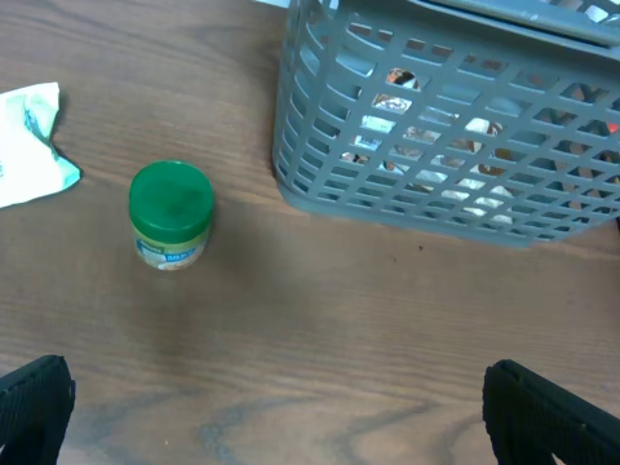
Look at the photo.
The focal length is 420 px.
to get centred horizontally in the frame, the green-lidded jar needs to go right.
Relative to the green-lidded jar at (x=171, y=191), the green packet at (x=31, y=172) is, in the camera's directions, 13.1 cm to the left, 2.0 cm up and 3.3 cm forward.
